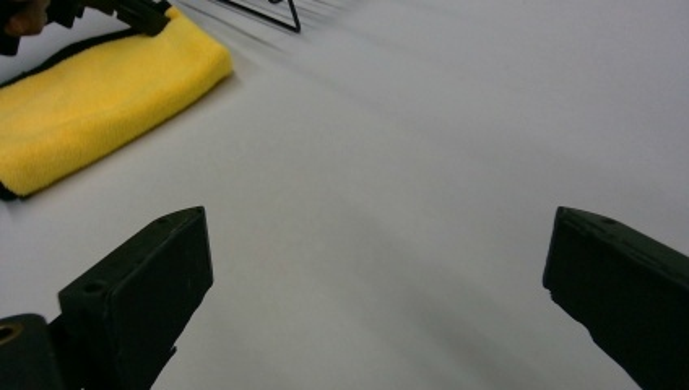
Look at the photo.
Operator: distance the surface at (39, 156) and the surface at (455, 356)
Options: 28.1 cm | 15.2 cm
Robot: 28.1 cm
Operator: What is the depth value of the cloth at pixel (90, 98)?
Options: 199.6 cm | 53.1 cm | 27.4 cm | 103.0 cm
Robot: 27.4 cm
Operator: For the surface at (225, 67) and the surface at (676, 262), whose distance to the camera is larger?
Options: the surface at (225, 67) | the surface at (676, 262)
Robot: the surface at (225, 67)
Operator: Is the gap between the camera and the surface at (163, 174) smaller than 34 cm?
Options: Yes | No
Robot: Yes
